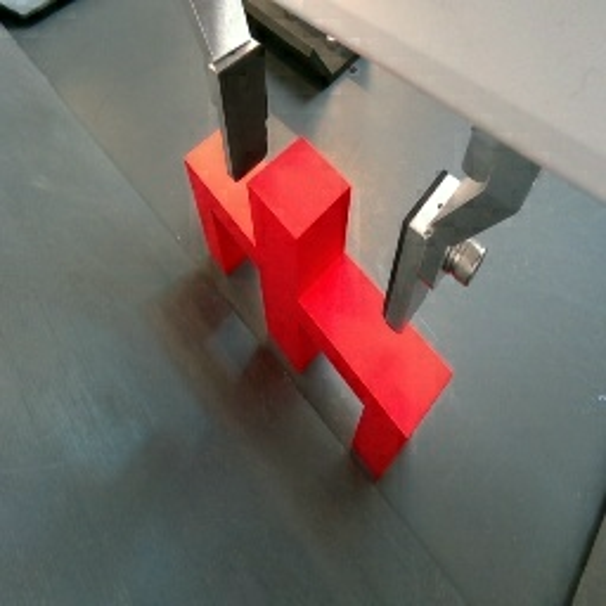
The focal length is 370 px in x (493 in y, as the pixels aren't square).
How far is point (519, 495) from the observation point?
197 millimetres

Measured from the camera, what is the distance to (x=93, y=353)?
15.0 cm

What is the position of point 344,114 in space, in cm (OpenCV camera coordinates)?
(4.1, -12.0, 31.4)

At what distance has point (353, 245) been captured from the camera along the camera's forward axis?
262mm

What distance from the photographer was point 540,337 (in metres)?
0.232

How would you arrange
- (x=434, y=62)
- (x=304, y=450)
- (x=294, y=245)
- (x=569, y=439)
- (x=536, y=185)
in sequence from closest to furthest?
(x=434, y=62) → (x=294, y=245) → (x=304, y=450) → (x=569, y=439) → (x=536, y=185)

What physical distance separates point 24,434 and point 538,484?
0.237 metres

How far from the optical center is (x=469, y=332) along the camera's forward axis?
0.768 ft

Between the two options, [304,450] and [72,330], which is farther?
[304,450]

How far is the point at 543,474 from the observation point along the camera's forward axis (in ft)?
0.658

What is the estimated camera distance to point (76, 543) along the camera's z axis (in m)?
0.103

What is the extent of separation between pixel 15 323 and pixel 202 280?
107 mm

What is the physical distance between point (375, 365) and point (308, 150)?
2.89 inches

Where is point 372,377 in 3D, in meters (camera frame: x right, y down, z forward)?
(0.032, 0.023, 0.152)

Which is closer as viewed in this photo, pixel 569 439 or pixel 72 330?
pixel 72 330

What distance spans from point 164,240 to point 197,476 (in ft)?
0.474

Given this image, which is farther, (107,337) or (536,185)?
(536,185)

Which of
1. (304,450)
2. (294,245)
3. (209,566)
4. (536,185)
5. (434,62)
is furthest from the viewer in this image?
(536,185)

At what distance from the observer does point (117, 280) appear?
19.0 cm

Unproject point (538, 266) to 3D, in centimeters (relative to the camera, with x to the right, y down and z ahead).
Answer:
(16.6, -1.9, 25.1)

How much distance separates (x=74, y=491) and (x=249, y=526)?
0.059 m

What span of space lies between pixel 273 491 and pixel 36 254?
13.7 cm

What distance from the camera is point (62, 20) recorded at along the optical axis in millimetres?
380
